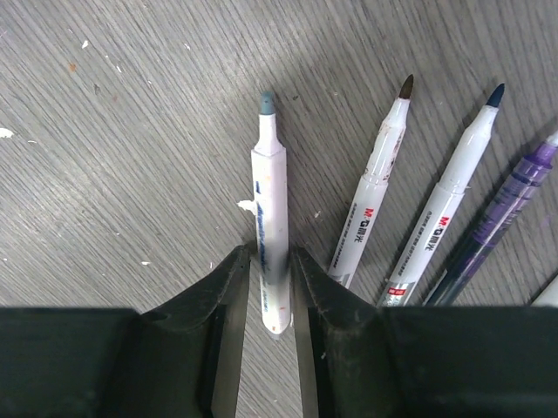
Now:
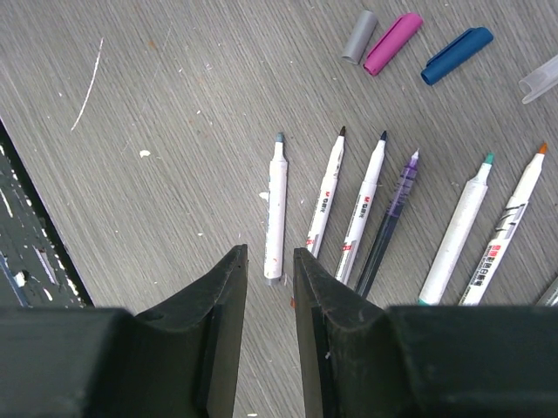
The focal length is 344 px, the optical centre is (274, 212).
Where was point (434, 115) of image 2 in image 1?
out of view
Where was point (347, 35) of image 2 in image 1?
out of view
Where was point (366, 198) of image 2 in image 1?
[443, 220]
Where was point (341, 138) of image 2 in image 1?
[403, 104]
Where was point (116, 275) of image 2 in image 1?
hidden
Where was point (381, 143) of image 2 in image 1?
[489, 112]
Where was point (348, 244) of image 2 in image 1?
[399, 286]
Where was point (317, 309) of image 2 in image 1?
on the gripper
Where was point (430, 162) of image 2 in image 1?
out of view
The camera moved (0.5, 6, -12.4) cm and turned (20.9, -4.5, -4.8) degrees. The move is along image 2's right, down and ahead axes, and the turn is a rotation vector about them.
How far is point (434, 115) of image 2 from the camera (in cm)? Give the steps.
In image 1: out of view, so can't triangulate
Depth by eye ≈ 22.3 cm
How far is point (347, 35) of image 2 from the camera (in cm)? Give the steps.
In image 1: out of view, so can't triangulate
Depth by eye ≈ 22.9 cm
